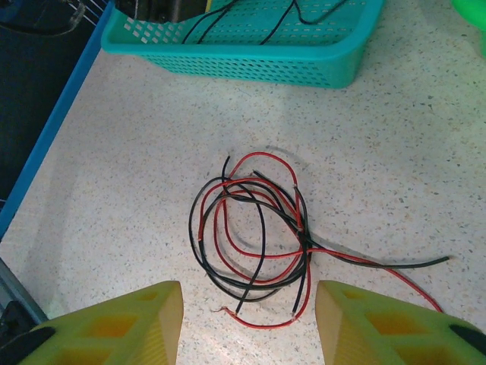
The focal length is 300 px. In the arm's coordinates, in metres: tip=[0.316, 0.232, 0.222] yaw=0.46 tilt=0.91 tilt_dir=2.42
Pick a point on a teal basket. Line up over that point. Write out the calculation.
Teal basket: pixel (320, 55)
Going straight down, the gripper lands at: (348, 295)
Error right in the picture ≈ 0.017 m, after correcting for the viewing angle (in raw pixels, the point is left of the landing spot)
Error up in the picture ≈ 0.176 m
Picture right, in the arm's axes = (cos(yaw), sin(yaw)) = (cos(0.46), sin(0.46)) = (0.896, 0.444)
Picture up, in the arm's axes = (-sin(yaw), cos(yaw)) = (-0.444, 0.896)
Move = error right × picture right + error up × picture up = 0.017 × (0.896, 0.444) + 0.176 × (-0.444, 0.896) = (-0.063, 0.165) m
Target = tip + move = (0.316, 0.232) + (-0.063, 0.165) = (0.253, 0.397) m
Length of the move = √((-0.063)² + 0.165²) = 0.177 m
Lined up to begin with (within 0.02 m)? 0.177 ≥ 0.02, so no
